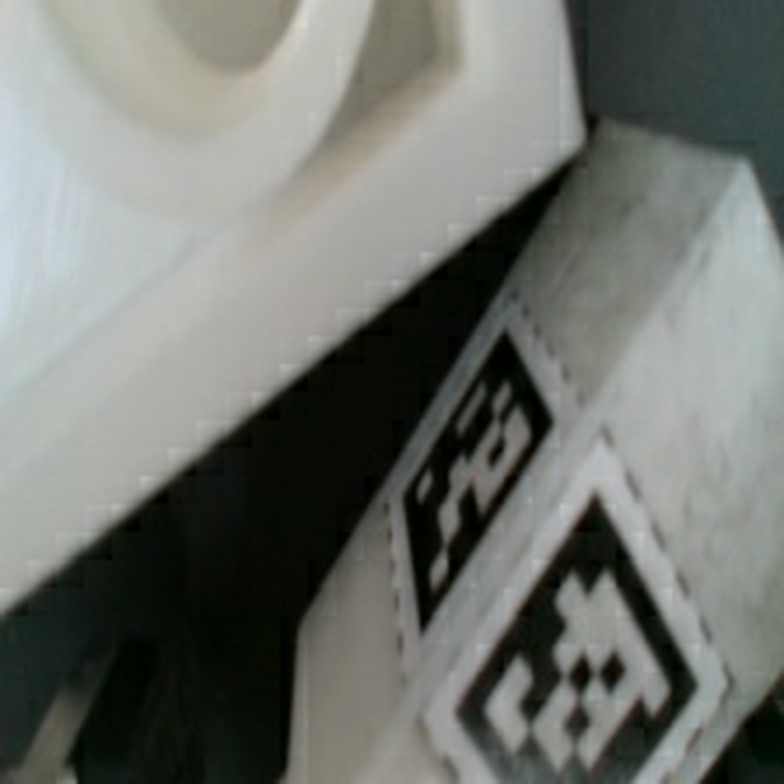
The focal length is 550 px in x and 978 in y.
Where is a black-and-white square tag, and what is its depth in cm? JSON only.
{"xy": [593, 663], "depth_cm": 5.9}
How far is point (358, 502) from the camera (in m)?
0.084
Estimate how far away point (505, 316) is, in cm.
7.6
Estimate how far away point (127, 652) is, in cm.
8.2
